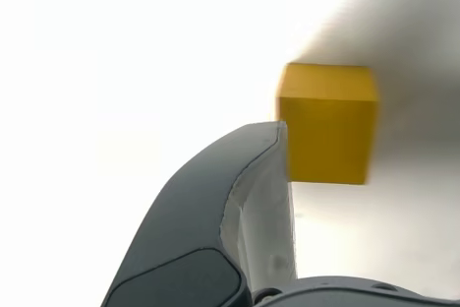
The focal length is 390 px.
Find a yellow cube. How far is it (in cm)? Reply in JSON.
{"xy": [328, 124], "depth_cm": 15.3}
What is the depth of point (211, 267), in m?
0.07
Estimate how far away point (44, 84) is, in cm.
19.7
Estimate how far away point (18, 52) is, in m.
0.19
